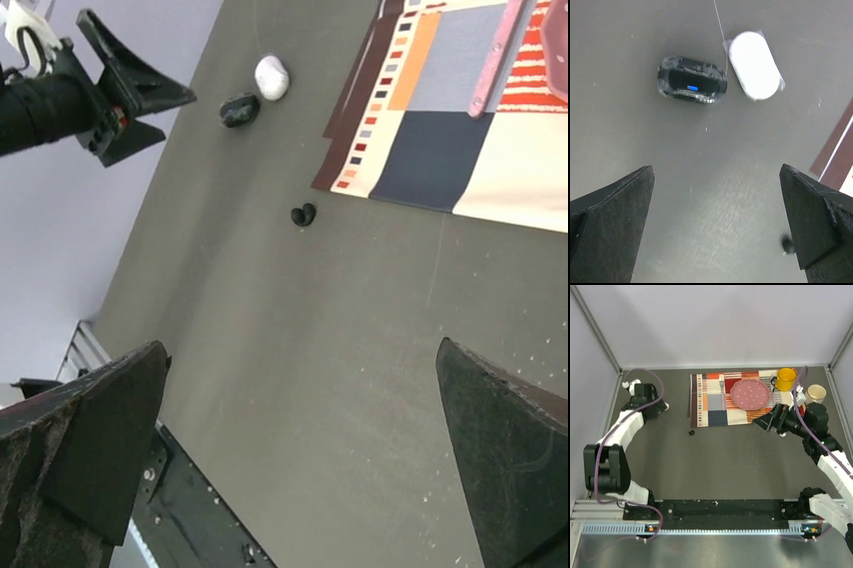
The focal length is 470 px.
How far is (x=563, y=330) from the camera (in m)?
0.285

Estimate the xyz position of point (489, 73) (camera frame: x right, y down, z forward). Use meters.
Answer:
(0.166, -0.171, 0.364)

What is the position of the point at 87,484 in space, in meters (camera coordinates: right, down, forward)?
(-0.041, 0.042, 0.099)

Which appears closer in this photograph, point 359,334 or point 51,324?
point 359,334

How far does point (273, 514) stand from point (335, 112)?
0.409 meters

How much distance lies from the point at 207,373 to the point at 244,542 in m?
0.186

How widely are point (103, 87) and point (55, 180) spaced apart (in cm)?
35.6

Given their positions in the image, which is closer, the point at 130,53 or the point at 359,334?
the point at 359,334

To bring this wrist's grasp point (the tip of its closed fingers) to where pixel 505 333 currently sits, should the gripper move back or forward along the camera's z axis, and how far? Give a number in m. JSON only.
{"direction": "forward", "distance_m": 0.162}

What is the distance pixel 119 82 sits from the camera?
0.432 metres

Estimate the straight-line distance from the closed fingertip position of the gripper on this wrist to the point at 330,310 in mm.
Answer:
287

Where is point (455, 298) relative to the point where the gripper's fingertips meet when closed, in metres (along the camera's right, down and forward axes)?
(0.124, -0.010, 0.197)

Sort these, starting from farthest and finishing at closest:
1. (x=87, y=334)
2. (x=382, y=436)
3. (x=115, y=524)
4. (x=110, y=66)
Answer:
(x=87, y=334) → (x=110, y=66) → (x=382, y=436) → (x=115, y=524)

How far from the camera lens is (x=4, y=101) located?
1.338 feet

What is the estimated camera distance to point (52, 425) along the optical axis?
8.6 centimetres

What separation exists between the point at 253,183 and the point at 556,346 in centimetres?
39.3

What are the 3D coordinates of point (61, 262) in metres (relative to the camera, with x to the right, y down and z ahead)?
(-0.372, -0.035, 0.797)

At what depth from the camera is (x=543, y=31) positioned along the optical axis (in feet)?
1.050

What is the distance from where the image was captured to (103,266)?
32.96 inches

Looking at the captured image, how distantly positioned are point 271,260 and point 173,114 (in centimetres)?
42.5

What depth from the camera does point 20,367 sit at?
2.687 ft

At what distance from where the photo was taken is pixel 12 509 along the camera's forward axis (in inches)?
2.92

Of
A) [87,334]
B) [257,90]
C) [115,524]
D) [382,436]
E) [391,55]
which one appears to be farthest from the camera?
[87,334]

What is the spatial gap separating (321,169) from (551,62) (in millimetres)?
234

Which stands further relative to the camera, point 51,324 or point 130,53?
point 51,324

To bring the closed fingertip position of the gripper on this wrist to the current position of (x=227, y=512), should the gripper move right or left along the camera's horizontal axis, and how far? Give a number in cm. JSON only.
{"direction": "left", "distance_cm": 6.2}

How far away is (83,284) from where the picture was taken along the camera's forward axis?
2.723 ft
